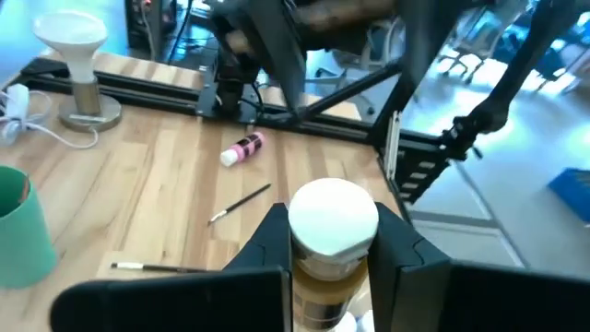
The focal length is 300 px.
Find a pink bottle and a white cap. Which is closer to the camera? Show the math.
Pink bottle: at (251, 143), depth ≈ 57.5 cm
White cap: at (333, 208), depth ≈ 9.1 cm
Comparison: 9.1 < 57.5
Answer: white cap
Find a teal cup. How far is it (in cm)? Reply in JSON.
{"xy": [28, 253], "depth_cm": 30.7}
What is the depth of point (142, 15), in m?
2.054
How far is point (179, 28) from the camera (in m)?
2.410
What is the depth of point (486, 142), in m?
2.916
